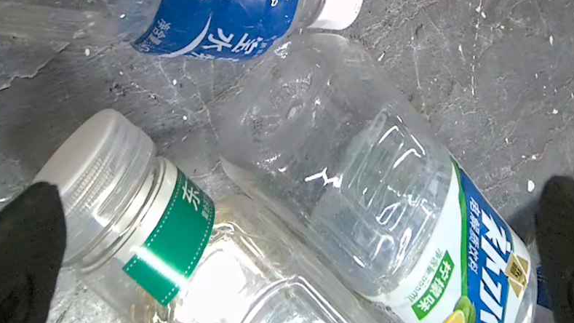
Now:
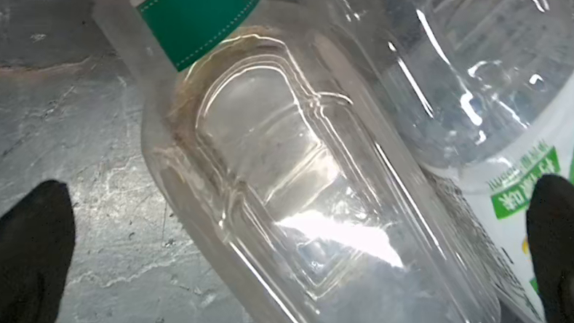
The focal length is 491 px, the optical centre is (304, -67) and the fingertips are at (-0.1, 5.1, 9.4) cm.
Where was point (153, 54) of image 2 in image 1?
[141, 295]
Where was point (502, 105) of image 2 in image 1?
[406, 234]
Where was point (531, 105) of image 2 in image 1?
[426, 225]
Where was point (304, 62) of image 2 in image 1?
[254, 234]
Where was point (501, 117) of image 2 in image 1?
[407, 244]
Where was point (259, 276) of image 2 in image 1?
out of view
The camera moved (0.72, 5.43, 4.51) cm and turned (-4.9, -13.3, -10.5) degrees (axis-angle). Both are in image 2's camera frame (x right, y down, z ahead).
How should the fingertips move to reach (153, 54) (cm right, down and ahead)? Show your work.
Match in image 1: (141, 295)
Lens distortion: small, but non-square pixels can throw off triangulation
Depth ≈ 12.0 cm
Right of the camera ≈ -3.7 cm
Down from the camera ≈ 2.8 cm
Offset = (right, down, depth) − fingertips = (-3.7, 2.8, 12.0) − (-0.1, 5.1, 9.4) = (-3.6, -2.3, 2.6) cm
Between the fingers? no
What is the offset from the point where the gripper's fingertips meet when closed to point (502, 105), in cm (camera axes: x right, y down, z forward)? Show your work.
Match in image 1: (406, 234)
Lens distortion: small, but non-square pixels can throw off triangulation
Depth ≈ 13.5 cm
Right of the camera ≈ 5.4 cm
Down from the camera ≈ 4.4 cm
Offset = (right, down, depth) − fingertips = (5.4, 4.4, 13.5) − (-0.1, 5.1, 9.4) = (5.5, -0.7, 4.1) cm
Between the fingers? no
